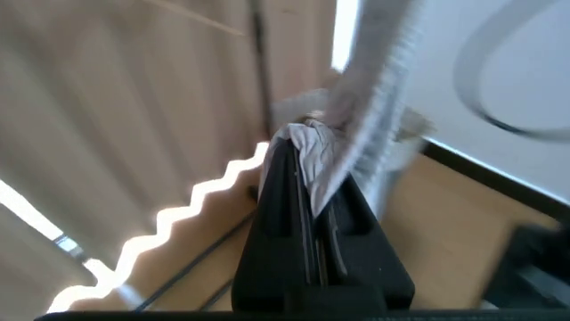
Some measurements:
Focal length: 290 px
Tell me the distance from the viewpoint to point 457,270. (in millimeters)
Point 457,270 sits about 988 mm away.

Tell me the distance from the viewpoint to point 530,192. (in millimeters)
Point 530,192 sits about 1097 mm away.

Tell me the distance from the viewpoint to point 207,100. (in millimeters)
Point 207,100 sits about 1039 mm away.

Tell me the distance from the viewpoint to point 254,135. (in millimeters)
Point 254,135 sits about 1301 mm away.

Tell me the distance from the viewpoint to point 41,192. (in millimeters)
Point 41,192 sits about 813 mm away.

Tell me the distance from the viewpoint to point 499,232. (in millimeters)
Point 499,232 sits about 1069 mm away.

